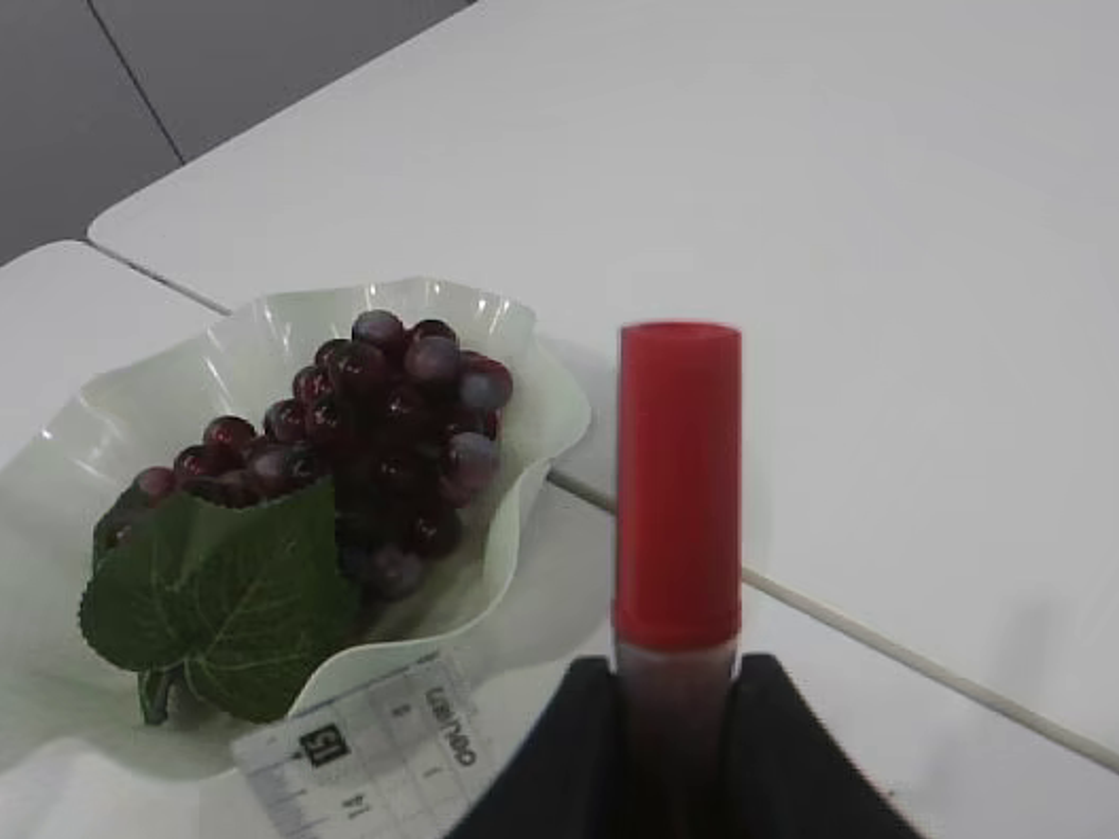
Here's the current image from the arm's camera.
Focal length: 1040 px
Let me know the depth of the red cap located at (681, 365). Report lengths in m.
Roughly 0.095 meters.
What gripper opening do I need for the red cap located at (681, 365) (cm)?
My estimate is 1.1 centimeters.
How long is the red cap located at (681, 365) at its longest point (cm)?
around 3.1 centimeters
